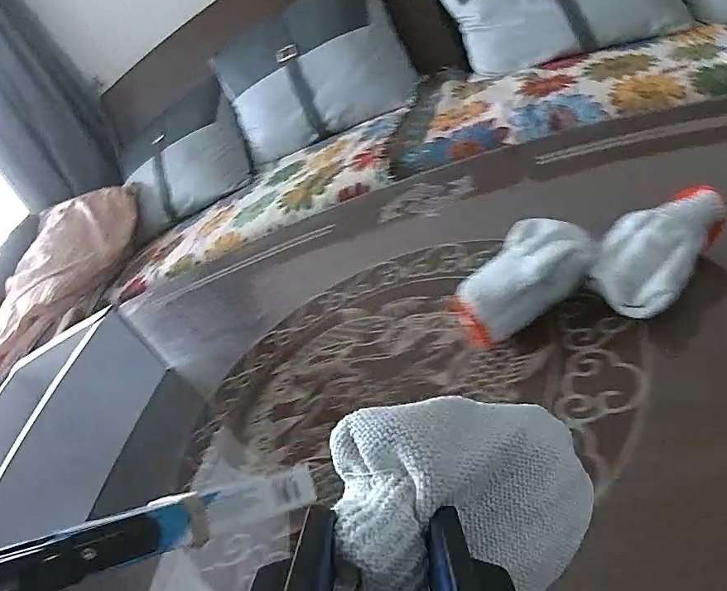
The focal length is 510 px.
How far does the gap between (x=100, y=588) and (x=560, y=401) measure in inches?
14.74

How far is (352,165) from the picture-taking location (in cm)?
104.0

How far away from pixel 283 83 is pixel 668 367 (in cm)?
133.3

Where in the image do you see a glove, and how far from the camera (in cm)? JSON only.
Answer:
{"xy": [452, 478], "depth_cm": 10.9}

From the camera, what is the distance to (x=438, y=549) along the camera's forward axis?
0.088m

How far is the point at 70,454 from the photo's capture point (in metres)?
0.419

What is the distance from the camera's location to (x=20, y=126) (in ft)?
5.213

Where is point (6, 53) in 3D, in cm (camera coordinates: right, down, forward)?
(-139.8, -105.2, 150.4)

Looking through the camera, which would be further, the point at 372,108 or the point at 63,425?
the point at 372,108

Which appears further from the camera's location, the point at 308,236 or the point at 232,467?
the point at 308,236

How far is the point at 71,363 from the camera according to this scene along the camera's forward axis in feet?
1.483

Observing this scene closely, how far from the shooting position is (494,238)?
423 mm

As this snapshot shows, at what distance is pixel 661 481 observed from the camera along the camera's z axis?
7.58 inches

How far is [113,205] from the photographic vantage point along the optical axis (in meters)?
1.560

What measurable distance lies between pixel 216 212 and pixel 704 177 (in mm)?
1263

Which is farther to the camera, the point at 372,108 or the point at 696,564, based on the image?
the point at 372,108

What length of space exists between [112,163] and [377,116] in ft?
3.908

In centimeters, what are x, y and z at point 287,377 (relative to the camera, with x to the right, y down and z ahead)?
(-6.3, 6.6, 41.4)
